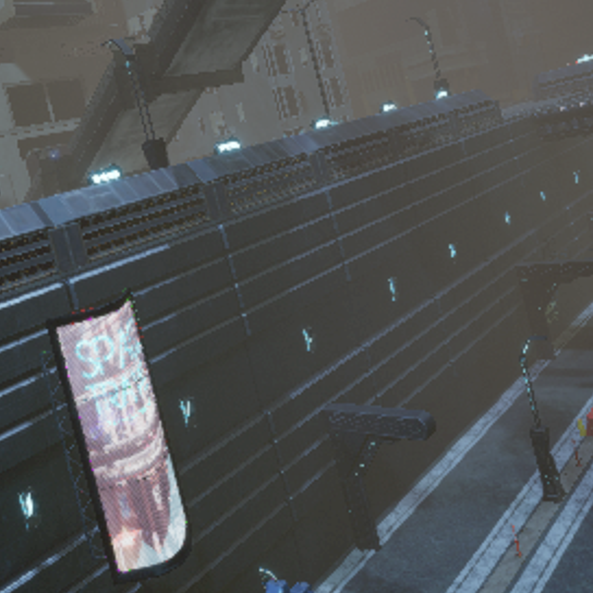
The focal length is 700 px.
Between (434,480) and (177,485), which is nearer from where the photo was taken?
(177,485)

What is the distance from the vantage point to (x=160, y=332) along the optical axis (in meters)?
19.4

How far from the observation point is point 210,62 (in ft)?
85.1

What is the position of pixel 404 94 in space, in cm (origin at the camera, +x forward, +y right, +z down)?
(7049, 1020, -2003)

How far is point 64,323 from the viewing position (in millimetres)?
16068

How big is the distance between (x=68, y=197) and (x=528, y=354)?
1112 inches

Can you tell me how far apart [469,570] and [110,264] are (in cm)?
1462

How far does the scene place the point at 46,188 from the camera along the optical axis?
95.8 ft

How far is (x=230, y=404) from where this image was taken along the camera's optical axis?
21810 mm

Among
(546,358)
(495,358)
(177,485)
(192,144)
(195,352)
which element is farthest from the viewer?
(192,144)

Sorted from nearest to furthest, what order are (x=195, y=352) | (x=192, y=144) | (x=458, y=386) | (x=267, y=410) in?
(x=195, y=352)
(x=267, y=410)
(x=458, y=386)
(x=192, y=144)

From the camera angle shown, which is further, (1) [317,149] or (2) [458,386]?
(2) [458,386]

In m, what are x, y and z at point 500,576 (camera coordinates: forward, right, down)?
(23.83, 5.57, 7.98)

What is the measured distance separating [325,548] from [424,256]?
42.4 feet

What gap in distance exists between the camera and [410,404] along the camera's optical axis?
97.6 feet

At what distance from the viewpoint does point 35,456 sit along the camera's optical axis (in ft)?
53.5

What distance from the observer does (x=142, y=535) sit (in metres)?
18.8

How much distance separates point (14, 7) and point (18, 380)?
85.9 ft

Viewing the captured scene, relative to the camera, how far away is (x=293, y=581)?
934 inches

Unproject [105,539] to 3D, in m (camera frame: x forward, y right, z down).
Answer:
(17.15, -4.66, 5.78)

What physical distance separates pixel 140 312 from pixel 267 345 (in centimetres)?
564

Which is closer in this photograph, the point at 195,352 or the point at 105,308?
the point at 105,308

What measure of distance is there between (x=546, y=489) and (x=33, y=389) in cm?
1844
